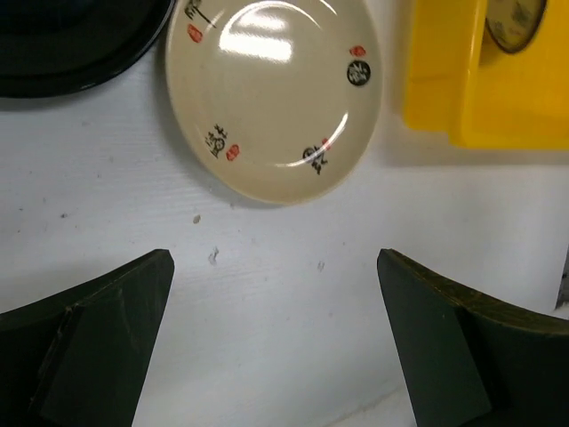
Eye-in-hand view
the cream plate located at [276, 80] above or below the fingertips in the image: above
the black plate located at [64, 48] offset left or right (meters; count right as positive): -0.093
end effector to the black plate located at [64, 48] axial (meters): 0.074
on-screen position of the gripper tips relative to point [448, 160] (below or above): below
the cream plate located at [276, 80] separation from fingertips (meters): 0.127
